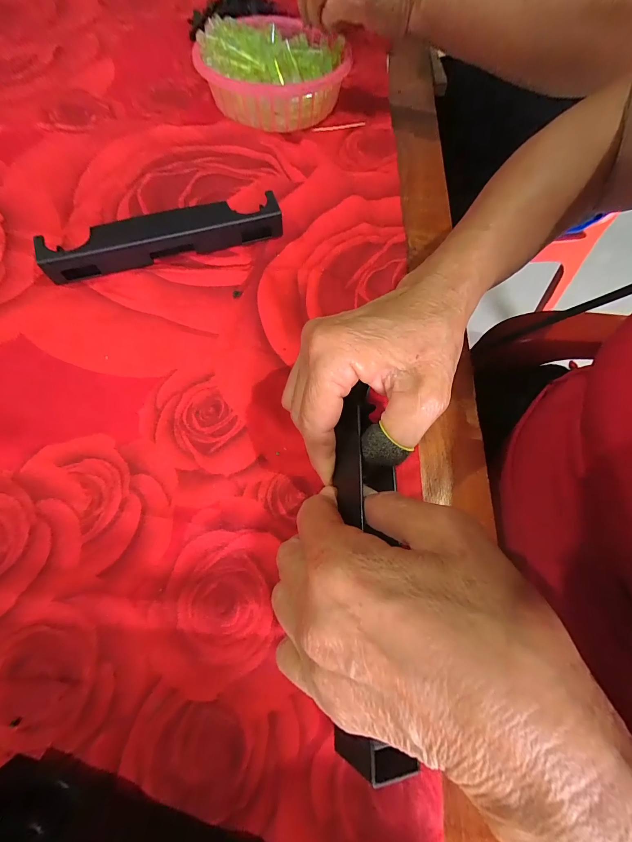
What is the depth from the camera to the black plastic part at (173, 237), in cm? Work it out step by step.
Opposite edges: (37, 263), (281, 213)
Actual span across the view ≈ 21.0 cm
Span in pixels = sqrt((281 - 37)^2 + (263 - 213)^2) = 249 px
Focal length ≈ 330 px
Distance = focal length * actual span / span in pixels = 330 * 21.0 / 249 = 27.8 cm
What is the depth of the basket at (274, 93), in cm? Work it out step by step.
Opposite edges: (193, 64), (351, 64)
Actual span across the view ≈ 18.0 cm
Span in pixels = 351 - 193 = 158 px
Distance = focal length * actual span / span in pixels = 330 * 18.0 / 158 = 37.6 cm
